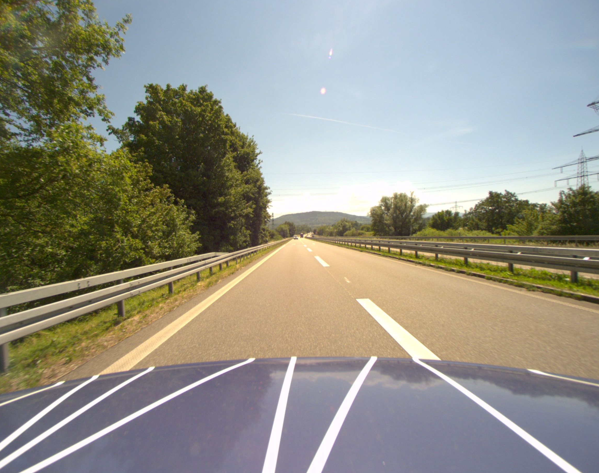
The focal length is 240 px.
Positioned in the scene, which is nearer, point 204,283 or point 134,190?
point 204,283

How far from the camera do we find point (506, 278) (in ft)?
23.4

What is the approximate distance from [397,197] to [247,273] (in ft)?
231

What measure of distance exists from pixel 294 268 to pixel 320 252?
11.1 metres

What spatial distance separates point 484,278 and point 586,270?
2388 millimetres

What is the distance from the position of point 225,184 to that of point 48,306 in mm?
16211

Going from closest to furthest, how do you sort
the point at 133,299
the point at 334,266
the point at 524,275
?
the point at 133,299 < the point at 524,275 < the point at 334,266

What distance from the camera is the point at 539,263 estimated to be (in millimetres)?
6524

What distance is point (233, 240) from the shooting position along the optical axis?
1942cm

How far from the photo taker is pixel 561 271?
6052 mm

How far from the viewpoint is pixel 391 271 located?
10.3 m

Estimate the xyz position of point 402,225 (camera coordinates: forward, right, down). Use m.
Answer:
(74.95, 31.95, -3.23)

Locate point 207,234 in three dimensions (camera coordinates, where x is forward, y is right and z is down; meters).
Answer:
(17.53, -6.91, -0.12)

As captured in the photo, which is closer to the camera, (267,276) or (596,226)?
(267,276)

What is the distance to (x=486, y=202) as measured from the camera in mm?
60663

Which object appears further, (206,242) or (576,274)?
(206,242)

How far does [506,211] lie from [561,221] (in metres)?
33.5

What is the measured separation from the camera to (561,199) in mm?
28185

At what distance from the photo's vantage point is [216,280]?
916 centimetres

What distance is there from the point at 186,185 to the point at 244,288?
1132 cm

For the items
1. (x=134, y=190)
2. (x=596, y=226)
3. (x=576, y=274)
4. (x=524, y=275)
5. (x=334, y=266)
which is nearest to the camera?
(x=576, y=274)

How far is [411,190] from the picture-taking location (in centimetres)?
7389

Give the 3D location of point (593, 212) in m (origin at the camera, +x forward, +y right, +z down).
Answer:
(25.88, 30.99, -2.50)
